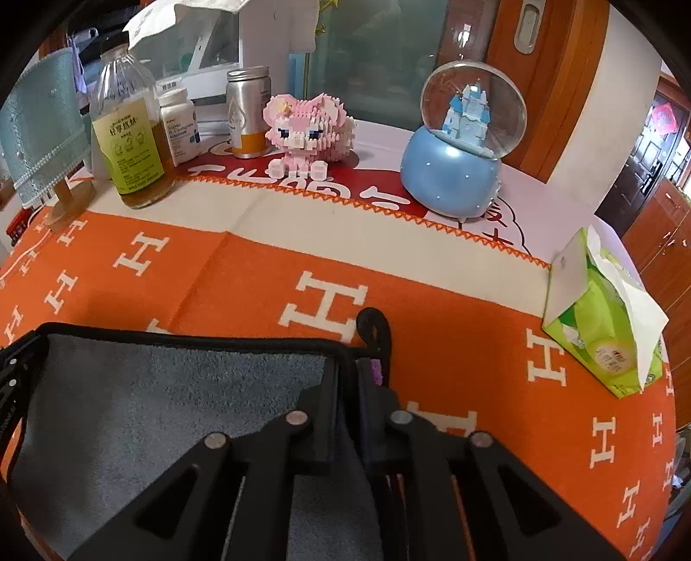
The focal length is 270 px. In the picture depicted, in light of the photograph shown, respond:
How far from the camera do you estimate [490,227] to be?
0.790 feet

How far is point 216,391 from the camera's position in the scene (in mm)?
113

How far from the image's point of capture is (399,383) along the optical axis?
0.468 ft

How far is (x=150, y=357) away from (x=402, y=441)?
137 millimetres

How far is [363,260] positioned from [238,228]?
0.349 feet

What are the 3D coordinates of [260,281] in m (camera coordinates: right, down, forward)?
(-0.059, -0.011, 0.173)

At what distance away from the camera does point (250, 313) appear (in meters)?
0.158

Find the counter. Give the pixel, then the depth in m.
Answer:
[432,346], 0.158 m

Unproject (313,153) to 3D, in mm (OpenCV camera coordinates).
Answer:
(-33, -141, 232)

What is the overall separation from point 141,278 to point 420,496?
8.79 inches

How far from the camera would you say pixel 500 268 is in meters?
0.205

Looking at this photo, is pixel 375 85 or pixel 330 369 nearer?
pixel 330 369

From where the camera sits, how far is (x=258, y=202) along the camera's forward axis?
0.220 meters

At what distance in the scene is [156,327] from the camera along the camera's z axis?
0.144 metres

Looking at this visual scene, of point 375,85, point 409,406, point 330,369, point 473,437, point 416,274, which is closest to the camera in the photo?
point 473,437

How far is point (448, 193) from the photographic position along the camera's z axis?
0.214 metres

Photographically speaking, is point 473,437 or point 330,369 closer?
point 473,437

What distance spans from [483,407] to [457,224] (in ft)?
0.558
